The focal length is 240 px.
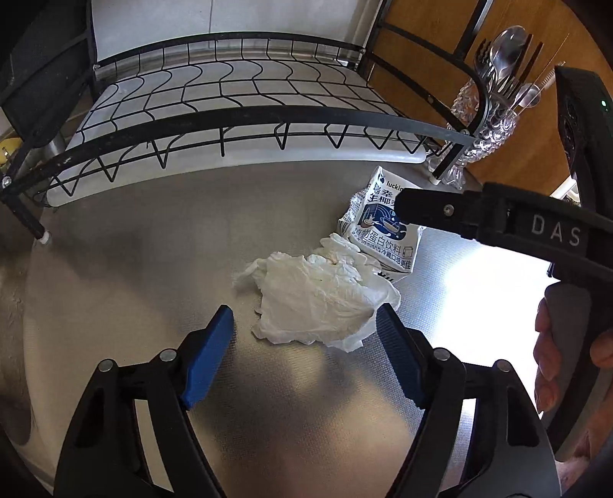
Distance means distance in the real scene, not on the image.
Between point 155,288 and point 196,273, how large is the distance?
0.029 m

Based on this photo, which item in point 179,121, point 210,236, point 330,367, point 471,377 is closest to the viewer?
point 471,377

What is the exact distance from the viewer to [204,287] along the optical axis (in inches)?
5.08

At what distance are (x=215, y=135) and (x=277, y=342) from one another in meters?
0.135

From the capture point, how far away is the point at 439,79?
20.2 centimetres

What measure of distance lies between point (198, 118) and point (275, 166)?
0.099 meters

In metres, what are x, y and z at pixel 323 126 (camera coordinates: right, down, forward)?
(0.013, -0.093, 0.166)

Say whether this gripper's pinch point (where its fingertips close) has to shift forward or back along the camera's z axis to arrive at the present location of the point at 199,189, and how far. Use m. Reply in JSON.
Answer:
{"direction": "forward", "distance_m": 0.030}

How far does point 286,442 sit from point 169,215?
162 mm

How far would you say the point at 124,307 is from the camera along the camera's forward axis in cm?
10.9

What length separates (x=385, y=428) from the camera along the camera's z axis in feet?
0.351

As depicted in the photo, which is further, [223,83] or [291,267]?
[223,83]

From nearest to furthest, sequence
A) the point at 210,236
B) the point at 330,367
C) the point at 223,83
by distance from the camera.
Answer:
the point at 330,367
the point at 210,236
the point at 223,83

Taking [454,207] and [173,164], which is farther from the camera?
[173,164]

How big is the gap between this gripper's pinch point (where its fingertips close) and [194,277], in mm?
70

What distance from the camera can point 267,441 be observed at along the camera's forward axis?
9.4 centimetres

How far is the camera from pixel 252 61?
0.223 metres

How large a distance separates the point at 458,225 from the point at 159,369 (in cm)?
13.0

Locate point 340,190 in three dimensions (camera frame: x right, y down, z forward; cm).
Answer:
(2.8, -4.6, 18.9)

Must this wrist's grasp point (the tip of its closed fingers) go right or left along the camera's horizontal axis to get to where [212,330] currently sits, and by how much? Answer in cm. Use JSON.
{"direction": "left", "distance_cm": 4.1}

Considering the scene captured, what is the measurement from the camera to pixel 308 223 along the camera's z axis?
0.547 ft

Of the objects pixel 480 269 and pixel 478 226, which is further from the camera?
pixel 480 269

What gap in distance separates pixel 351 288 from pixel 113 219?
0.174 m

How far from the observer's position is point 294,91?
19.5cm

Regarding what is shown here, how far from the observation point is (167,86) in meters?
0.171

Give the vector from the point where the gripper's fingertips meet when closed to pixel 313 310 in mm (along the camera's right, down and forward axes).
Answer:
(4, -4, -20)

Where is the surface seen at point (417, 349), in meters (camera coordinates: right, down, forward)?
(0.042, 0.039, 0.075)
